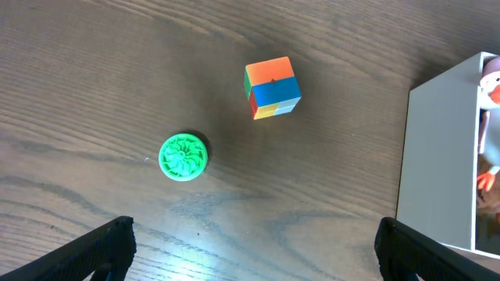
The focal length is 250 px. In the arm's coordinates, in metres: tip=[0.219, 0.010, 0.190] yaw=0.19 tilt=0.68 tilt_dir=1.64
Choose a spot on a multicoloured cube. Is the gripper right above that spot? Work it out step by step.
Multicoloured cube: at (271, 86)
Spot straight below the gripper: (233, 207)
Gap right in the image ≈ 0.036 m
Gap up in the image ≈ 0.128 m
Image right, in the arm's axes = (cos(yaw), sin(yaw)) = (cos(0.19), sin(0.19)) = (0.982, 0.189)
Image up, in the arm's axes = (-sin(yaw), cos(yaw)) = (-0.189, 0.982)
Move = gap right × image right + gap up × image up = 0.036 × (0.982, 0.189) + 0.128 × (-0.189, 0.982) = (0.011, 0.133) m
New position = tip + move = (0.219, 0.010) + (0.011, 0.133) = (0.230, 0.143) m
Distance to move = √(0.011² + 0.133²) = 0.133 m
Lined up (within 0.02 m)? 0.133 ≥ 0.02, so no
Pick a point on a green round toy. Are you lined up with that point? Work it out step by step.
Green round toy: at (183, 157)
Spot straight below the gripper: (233, 207)
Gap right in the image ≈ -0.056 m
Gap up in the image ≈ 0.054 m
Image right, in the arm's axes = (cos(yaw), sin(yaw)) = (cos(0.19), sin(0.19)) = (0.982, 0.189)
Image up, in the arm's axes = (-sin(yaw), cos(yaw)) = (-0.189, 0.982)
Move = gap right × image right + gap up × image up = -0.056 × (0.982, 0.189) + 0.054 × (-0.189, 0.982) = (-0.065, 0.042) m
New position = tip + move = (0.219, 0.010) + (-0.065, 0.042) = (0.154, 0.052) m
Distance to move = √((-0.065)² + 0.042²) = 0.077 m
Lined up (within 0.02 m)? 0.077 ≥ 0.02, so no
